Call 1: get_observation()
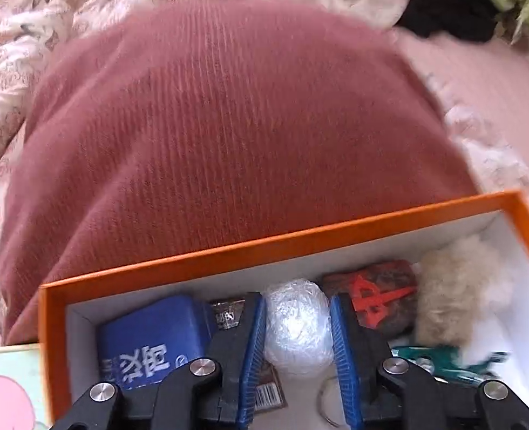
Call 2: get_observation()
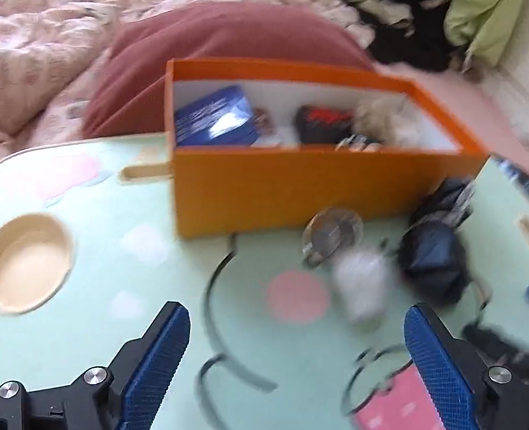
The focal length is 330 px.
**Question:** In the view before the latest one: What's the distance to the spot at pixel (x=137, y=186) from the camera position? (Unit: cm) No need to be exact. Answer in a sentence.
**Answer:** The distance from the camera to the spot at pixel (x=137, y=186) is 14 cm.

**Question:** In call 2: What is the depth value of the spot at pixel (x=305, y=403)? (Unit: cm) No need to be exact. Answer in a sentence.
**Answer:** From where the picture was taken, the spot at pixel (x=305, y=403) is about 15 cm away.

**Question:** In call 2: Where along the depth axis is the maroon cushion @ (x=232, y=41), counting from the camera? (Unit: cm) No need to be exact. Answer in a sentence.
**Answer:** The camera is separated from the maroon cushion @ (x=232, y=41) by 28 cm.

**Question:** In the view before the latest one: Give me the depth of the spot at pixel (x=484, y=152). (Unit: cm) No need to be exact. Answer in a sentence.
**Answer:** From the lens, the spot at pixel (x=484, y=152) is about 31 cm away.

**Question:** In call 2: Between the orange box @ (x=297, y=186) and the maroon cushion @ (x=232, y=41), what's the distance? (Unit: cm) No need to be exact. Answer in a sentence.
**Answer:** The direct distance between the orange box @ (x=297, y=186) and the maroon cushion @ (x=232, y=41) works out to 17 cm.

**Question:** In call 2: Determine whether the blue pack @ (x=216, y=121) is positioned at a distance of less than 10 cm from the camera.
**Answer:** Nope

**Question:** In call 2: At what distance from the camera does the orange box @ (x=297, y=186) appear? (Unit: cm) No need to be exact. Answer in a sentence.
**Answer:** Looking through the camera, the orange box @ (x=297, y=186) is about 19 cm away.

